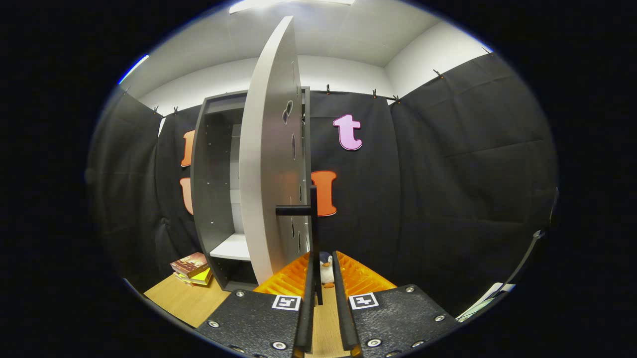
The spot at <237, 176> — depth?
0.676 m
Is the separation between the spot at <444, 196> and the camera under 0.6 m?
no
